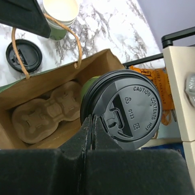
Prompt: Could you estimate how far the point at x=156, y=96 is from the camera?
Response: 162 millimeters

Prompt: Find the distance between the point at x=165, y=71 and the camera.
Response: 597 millimeters

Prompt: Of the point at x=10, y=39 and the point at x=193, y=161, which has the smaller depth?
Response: The point at x=193, y=161

